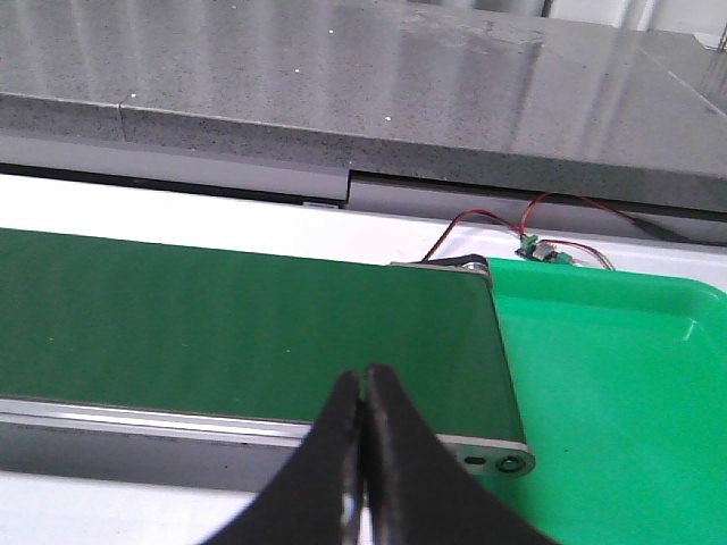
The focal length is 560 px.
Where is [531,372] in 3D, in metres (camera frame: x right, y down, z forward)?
(0.134, 0.089, 0.441)

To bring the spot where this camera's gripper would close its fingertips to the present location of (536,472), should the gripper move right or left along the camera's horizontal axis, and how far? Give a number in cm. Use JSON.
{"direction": "right", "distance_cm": 11.2}

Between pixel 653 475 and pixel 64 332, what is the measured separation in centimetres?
38.7

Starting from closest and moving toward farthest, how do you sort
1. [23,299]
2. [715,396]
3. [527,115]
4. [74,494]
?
[74,494] → [23,299] → [715,396] → [527,115]

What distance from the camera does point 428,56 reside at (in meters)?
0.786

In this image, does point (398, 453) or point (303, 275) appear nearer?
point (398, 453)

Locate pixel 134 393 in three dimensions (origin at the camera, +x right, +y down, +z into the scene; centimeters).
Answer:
(-12.4, 7.4, 31.0)

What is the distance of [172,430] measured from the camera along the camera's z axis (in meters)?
0.306

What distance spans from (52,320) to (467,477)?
339 millimetres

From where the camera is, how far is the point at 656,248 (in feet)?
1.996

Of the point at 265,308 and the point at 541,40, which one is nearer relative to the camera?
the point at 265,308

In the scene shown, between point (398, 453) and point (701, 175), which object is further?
point (701, 175)

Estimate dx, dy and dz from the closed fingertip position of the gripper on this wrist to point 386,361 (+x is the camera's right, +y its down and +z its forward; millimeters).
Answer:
(14, 32, 233)

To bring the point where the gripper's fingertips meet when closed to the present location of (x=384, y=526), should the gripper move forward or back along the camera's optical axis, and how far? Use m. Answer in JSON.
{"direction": "back", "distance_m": 0.042}

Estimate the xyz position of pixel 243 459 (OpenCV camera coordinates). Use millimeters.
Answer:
(-67, 116, 325)

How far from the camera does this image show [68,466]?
337mm

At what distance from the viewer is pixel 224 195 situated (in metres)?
0.617

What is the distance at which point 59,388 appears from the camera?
30.8 centimetres

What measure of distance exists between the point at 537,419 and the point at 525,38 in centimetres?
72.5

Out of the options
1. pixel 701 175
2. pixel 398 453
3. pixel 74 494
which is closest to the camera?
pixel 398 453

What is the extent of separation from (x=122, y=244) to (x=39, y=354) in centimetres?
10.9

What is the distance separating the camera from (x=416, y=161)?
563mm

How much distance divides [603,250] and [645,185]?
0.076 m

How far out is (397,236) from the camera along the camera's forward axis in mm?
580

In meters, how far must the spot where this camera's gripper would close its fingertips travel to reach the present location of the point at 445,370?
0.239

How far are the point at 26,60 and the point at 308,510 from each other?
2.260 feet

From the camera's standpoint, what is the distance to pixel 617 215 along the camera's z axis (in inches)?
23.97
